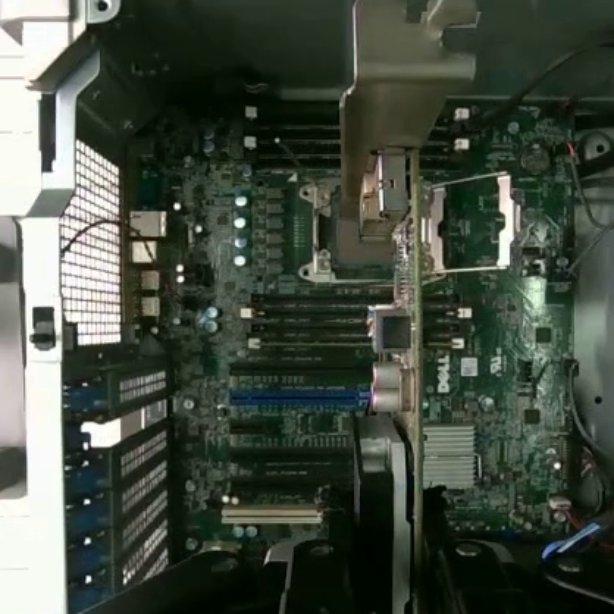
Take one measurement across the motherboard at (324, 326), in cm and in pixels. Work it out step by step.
Physical size ≈ 29.6 cm
Edges: (147, 332), (571, 320)
Size in the image = √((571 − 147)² + (332 − 320)²) = 424 px
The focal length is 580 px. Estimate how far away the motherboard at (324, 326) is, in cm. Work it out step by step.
Distance = focal length × physical size ÷ size in the image = 580 × 29.6 ÷ 424 = 40.5 cm
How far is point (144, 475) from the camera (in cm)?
35.3
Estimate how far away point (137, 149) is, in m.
0.378
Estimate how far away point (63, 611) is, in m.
0.259
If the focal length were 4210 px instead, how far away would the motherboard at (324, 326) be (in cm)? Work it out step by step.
Distance = focal length × physical size ÷ size in the image = 4210 × 29.6 ÷ 424 = 293.9 cm
